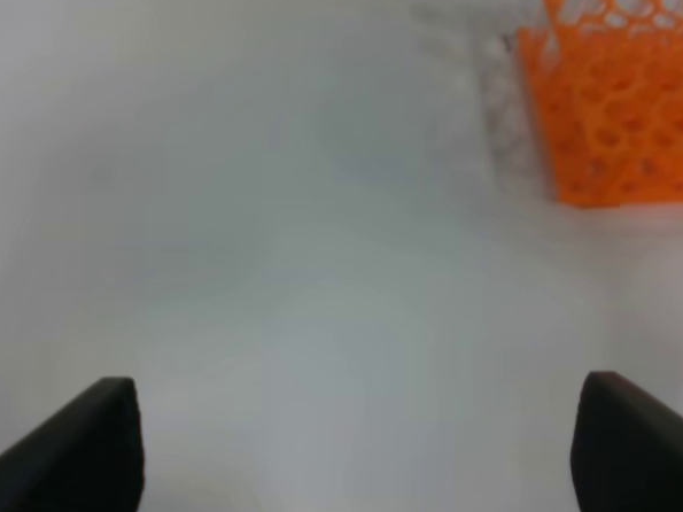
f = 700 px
Between point (364, 55) and the bench at (256, 204), the greater distance from the camera belongs to point (364, 55).
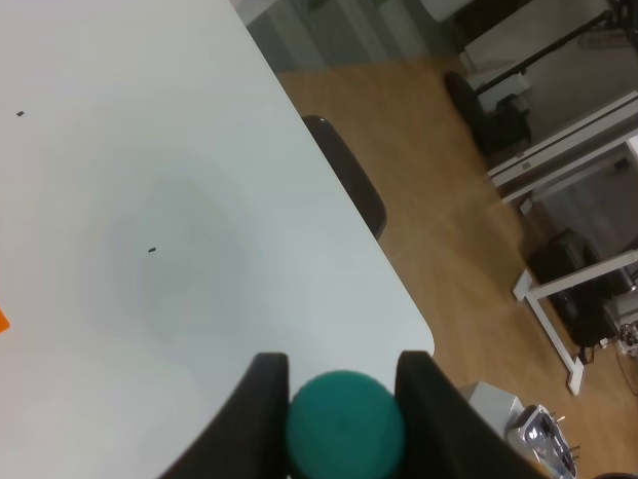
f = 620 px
Between point (345, 47) and point (505, 162), the greater distance from the camera belongs to point (505, 162).
